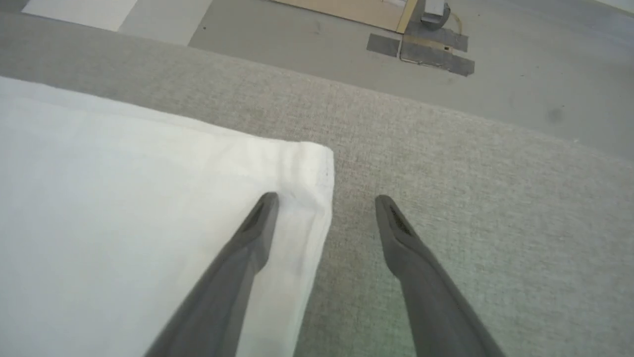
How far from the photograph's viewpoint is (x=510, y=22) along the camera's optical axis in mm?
568

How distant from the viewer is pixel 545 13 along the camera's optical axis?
1.726ft

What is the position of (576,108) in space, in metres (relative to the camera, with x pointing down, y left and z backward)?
(-0.154, -0.582, -0.515)

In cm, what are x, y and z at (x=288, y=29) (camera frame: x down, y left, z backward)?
(-33.6, 6.2, -55.0)

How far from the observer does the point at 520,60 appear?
53.9cm

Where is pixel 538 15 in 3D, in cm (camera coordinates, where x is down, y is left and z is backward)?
(-37.8, -51.7, -53.5)

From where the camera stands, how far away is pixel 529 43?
55.0 centimetres

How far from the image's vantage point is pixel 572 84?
524 mm

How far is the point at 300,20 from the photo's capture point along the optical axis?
56.1cm

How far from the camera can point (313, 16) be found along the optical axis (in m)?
0.565

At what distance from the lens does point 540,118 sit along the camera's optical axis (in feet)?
1.709

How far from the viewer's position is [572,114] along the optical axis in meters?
0.517
